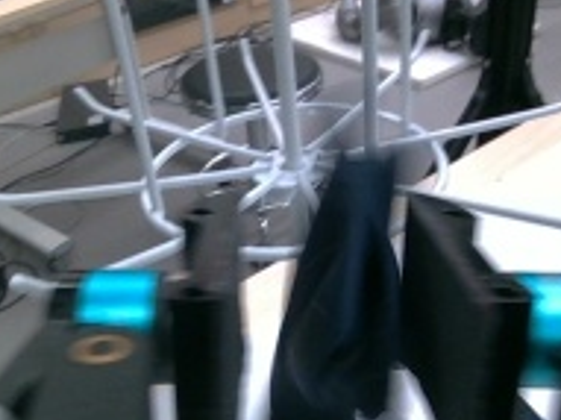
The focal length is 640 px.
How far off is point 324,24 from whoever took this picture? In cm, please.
281.7 centimetres
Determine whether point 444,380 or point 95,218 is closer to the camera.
point 444,380
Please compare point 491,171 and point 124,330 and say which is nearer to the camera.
point 124,330
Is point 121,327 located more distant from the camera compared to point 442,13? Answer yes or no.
no
